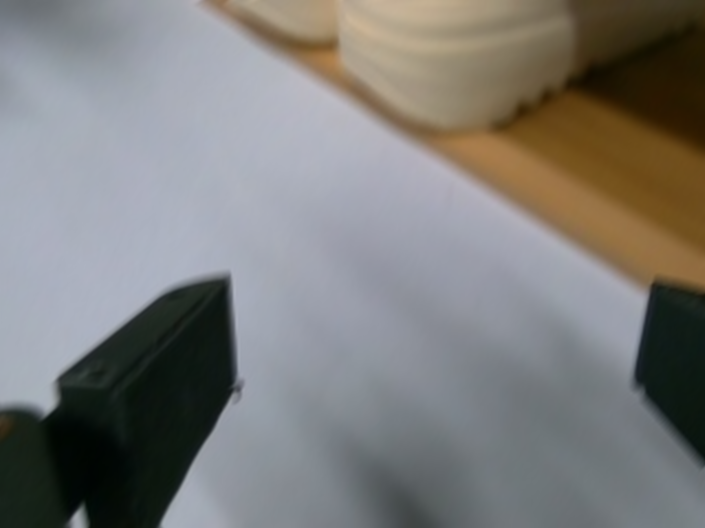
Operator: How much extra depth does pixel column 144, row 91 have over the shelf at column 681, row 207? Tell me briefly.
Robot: 6.7 centimeters, approximately.
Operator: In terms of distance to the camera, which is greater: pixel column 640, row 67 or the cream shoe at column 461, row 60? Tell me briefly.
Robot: Pixel column 640, row 67 lies farther out.
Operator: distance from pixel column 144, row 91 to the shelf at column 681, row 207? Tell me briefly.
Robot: Straight line: 24.6 centimeters.
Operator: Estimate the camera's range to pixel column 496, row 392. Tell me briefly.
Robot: I'd estimate 14.7 centimeters.
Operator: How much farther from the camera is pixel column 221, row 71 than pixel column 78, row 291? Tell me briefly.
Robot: Depth difference is 6.3 centimeters.
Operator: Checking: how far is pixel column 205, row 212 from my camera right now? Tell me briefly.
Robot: Its depth is about 19.7 centimeters.
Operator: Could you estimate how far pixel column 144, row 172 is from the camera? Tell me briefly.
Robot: Estimated at 21.2 centimeters.
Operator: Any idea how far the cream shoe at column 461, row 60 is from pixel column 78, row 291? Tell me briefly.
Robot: ~16.7 centimeters
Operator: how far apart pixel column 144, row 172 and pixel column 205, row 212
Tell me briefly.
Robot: It comes to 3.9 centimeters.
